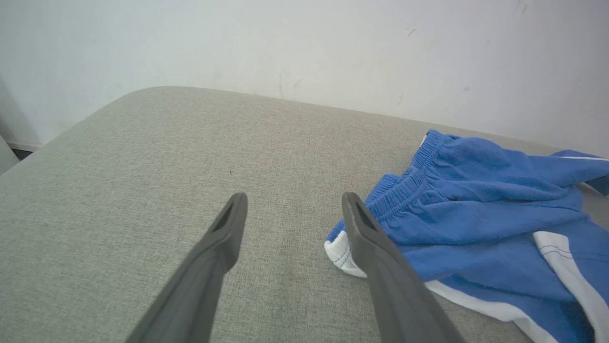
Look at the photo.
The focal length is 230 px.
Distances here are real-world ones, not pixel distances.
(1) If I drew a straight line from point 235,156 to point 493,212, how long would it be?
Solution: Roughly 251 mm
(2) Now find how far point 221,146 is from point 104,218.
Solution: Roughly 127 mm
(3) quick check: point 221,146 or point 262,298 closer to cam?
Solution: Point 262,298
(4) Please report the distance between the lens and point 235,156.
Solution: Roughly 253 mm
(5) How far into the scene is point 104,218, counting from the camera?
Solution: Roughly 185 mm
